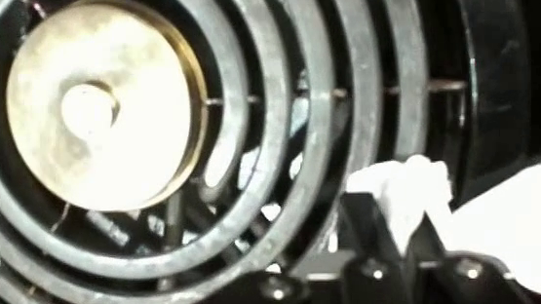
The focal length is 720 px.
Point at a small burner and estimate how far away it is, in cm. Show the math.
Location: (105, 79)
Endpoints: (106, 0), (106, 211)
Size in pixels = 211 − 0 = 211 px
True size ≈ 6.2 cm
Depth = focal length × true size ÷ size in pixels = 720 × 6.2 ÷ 211 = 21.2 cm
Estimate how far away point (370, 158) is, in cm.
19.1
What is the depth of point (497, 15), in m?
0.178
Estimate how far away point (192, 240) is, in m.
0.213
